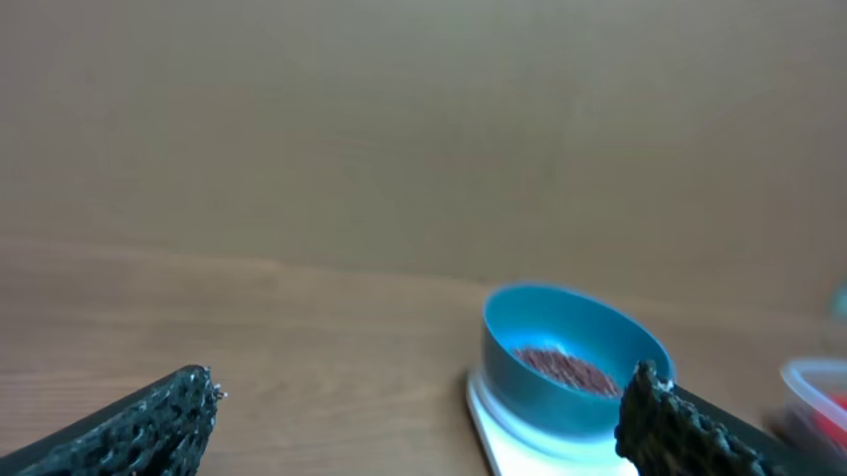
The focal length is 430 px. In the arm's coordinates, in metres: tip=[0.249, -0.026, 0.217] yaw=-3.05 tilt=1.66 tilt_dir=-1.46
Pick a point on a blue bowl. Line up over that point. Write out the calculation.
Blue bowl: pixel (543, 316)
Where the gripper would land: below the image
Gap right in the image ≈ 0.163 m
Gap up in the image ≈ 0.331 m
Image right, in the arm's axes = (cos(yaw), sin(yaw)) = (cos(-3.05), sin(-3.05)) = (-0.996, -0.091)
Image up, in the arm's axes = (-sin(yaw), cos(yaw)) = (0.091, -0.996)
Move = gap right * image right + gap up * image up = 0.163 * (-0.996, -0.091) + 0.331 * (0.091, -0.996) = (-0.132, -0.345) m
Target = tip + move = (0.249, -0.026) + (-0.132, -0.345) = (0.117, -0.371) m
Distance to move = sqrt((-0.132)^2 + (-0.345)^2) = 0.369 m
Lined up already (within 0.02 m)? 0.369 >= 0.02, so no
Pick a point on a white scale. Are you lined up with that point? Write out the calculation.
White scale: pixel (524, 451)
Where the gripper would land: below the image
Gap right in the image ≈ 0.127 m
Gap up in the image ≈ 0.192 m
Image right, in the arm's axes = (cos(yaw), sin(yaw)) = (cos(-3.05), sin(-3.05)) = (-0.996, -0.091)
Image up, in the arm's axes = (-sin(yaw), cos(yaw)) = (0.091, -0.996)
Move = gap right * image right + gap up * image up = 0.127 * (-0.996, -0.091) + 0.192 * (0.091, -0.996) = (-0.109, -0.203) m
Target = tip + move = (0.249, -0.026) + (-0.109, -0.203) = (0.140, -0.229) m
Distance to move = sqrt((-0.109)^2 + (-0.203)^2) = 0.230 m
Lined up (within 0.02 m)? 0.230 >= 0.02, so no
